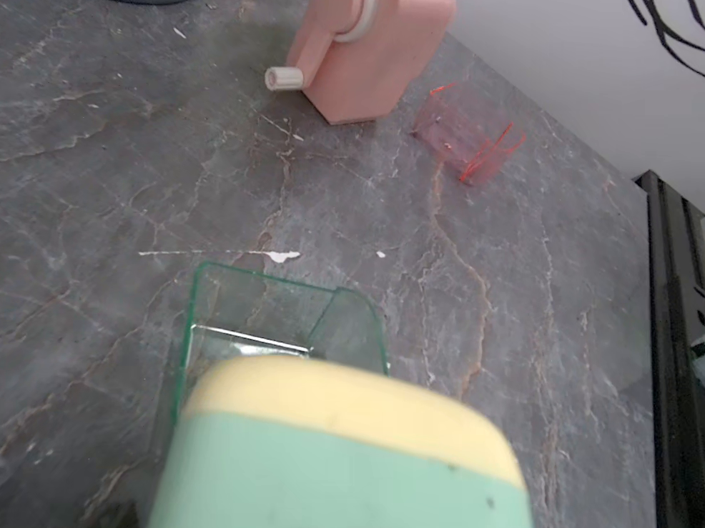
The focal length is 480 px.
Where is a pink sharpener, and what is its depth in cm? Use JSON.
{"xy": [380, 11], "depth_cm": 24.0}
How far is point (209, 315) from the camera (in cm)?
16.8
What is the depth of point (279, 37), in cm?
32.5
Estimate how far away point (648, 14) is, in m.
0.463
